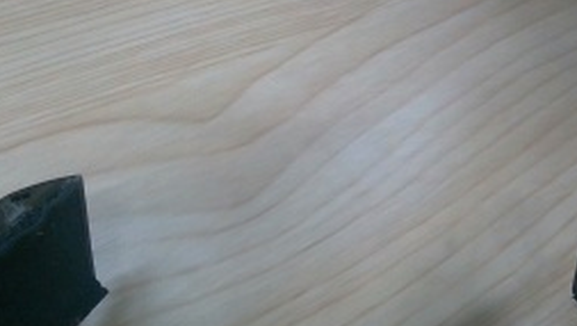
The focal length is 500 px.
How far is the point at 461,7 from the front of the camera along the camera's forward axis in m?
0.156

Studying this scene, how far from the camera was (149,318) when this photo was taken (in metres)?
0.102

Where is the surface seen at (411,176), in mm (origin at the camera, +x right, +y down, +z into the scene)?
(30, 3, 122)

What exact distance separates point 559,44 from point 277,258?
112 mm

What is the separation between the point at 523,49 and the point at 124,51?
0.382 ft

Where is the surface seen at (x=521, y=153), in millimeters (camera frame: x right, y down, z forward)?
(61, -2, 129)

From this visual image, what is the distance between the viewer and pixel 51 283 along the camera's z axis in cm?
7.5

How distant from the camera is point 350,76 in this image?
5.44 inches

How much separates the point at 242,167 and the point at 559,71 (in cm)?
9.9

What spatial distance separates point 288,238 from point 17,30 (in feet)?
0.309

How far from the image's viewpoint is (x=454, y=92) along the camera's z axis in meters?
0.138

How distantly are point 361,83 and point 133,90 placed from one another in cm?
6.1

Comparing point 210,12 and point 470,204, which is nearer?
point 470,204

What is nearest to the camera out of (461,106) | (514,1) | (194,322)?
(194,322)

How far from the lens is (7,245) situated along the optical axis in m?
0.066

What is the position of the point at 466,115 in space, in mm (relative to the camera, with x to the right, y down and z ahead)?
(48, -13, 134)

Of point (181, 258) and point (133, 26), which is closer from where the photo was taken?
point (181, 258)

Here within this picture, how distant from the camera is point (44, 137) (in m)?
0.120

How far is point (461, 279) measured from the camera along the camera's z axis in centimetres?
11.1

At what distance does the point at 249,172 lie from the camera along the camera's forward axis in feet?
0.397

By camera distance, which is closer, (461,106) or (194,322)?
(194,322)

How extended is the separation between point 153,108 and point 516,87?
10.0cm

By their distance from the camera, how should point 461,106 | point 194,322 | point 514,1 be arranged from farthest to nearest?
point 514,1 → point 461,106 → point 194,322
